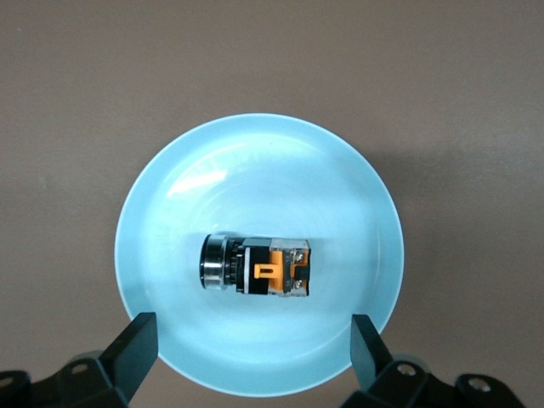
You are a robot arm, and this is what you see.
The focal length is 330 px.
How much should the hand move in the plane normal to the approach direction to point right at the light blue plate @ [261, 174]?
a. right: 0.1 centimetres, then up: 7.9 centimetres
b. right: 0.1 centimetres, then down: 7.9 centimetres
a
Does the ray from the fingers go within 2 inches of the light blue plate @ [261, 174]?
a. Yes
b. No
b
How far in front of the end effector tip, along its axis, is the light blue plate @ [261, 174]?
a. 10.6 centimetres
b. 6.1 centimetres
b
